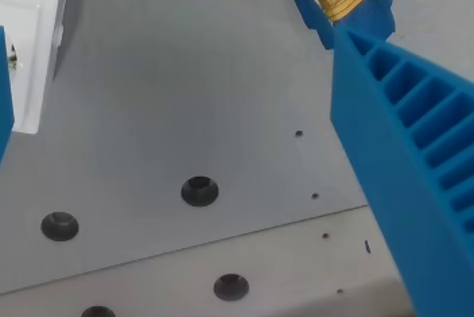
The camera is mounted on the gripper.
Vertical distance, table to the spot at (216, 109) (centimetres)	0.0
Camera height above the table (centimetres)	32.1
